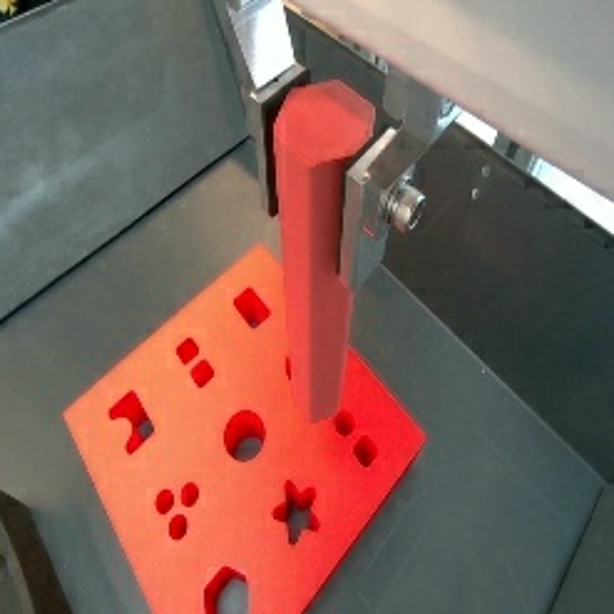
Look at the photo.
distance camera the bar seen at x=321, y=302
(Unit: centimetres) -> Roughly 15.7 centimetres
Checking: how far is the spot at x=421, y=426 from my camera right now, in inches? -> Roughly 15.8 inches
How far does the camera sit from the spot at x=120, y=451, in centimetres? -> Roughly 33.0 centimetres
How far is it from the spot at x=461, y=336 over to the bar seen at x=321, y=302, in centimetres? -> Roughly 33.3 centimetres
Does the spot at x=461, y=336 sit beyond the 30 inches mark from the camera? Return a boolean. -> False
